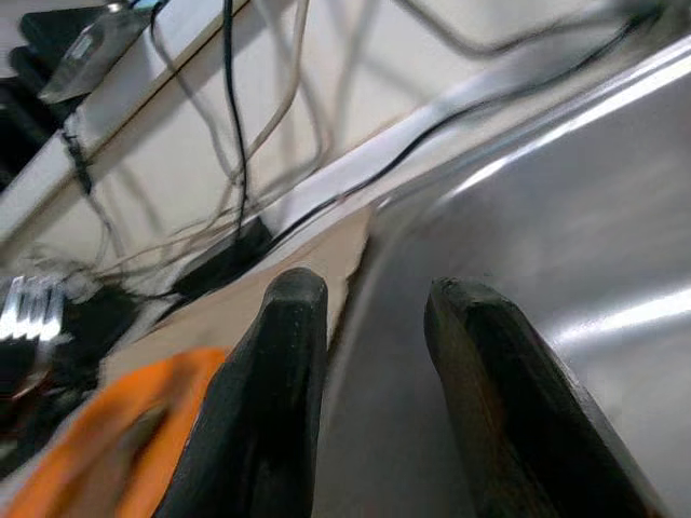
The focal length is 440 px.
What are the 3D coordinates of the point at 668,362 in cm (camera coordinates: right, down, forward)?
(22.6, 7.8, 29.7)

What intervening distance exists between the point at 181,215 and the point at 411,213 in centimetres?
34.1

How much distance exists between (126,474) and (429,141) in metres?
0.358

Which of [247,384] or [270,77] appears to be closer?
[247,384]

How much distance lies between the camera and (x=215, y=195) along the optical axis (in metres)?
0.514

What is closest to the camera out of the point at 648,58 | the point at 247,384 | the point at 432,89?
the point at 247,384

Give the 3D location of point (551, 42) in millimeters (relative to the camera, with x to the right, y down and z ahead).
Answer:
(165, -169, 343)

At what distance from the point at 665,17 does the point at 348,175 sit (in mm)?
280

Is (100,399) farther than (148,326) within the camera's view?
No

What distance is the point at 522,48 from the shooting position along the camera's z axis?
0.356m

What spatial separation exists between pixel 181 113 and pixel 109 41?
9.0 centimetres

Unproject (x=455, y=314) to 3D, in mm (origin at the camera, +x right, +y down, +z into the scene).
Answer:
(20, 12, 81)

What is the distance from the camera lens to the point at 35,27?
413 mm

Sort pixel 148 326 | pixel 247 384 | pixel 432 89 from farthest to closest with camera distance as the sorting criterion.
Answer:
pixel 148 326
pixel 432 89
pixel 247 384

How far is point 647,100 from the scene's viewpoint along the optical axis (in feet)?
0.868

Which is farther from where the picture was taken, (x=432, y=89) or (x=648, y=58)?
(x=432, y=89)

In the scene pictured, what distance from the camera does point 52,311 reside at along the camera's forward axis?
0.743 feet

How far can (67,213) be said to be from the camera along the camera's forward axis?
594 millimetres

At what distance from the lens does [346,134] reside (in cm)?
44.1

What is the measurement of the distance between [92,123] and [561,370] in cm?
53.6

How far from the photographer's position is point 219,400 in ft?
0.203

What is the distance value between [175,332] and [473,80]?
376mm

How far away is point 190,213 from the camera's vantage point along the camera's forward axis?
540mm
